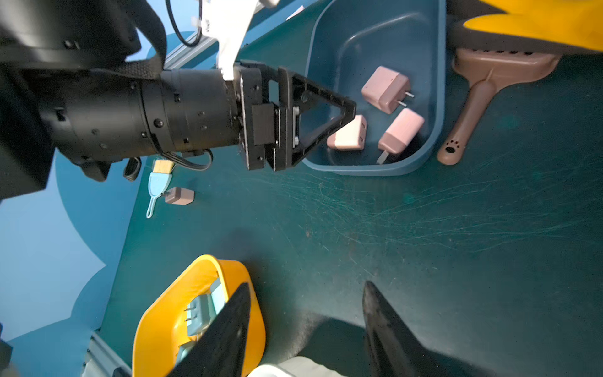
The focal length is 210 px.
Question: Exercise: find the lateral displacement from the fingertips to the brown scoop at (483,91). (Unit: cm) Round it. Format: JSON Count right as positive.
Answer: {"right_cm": 19}

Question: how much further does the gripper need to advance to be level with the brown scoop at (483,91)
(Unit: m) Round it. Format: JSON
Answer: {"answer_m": 0.18}

